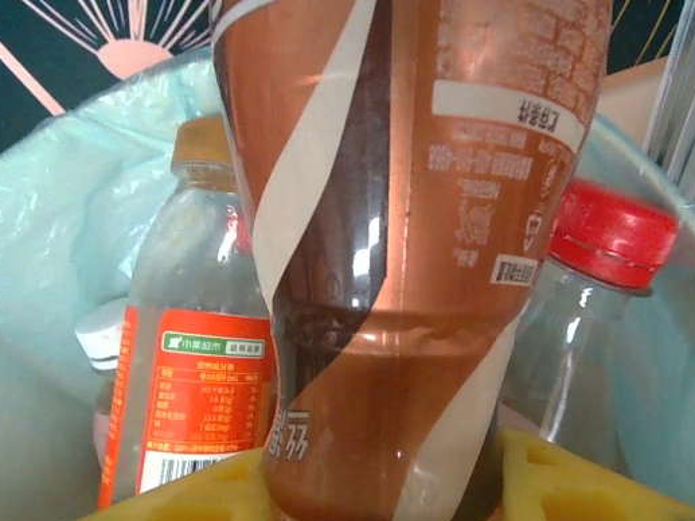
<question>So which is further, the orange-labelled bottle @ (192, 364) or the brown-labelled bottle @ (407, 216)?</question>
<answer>the orange-labelled bottle</answer>
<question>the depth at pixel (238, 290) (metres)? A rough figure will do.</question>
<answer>0.19 metres</answer>
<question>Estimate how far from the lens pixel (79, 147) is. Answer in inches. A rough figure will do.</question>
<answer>8 inches</answer>
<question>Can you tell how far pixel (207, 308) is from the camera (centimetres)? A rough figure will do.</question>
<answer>19 centimetres</answer>
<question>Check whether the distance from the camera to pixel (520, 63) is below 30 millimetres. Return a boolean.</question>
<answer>false</answer>
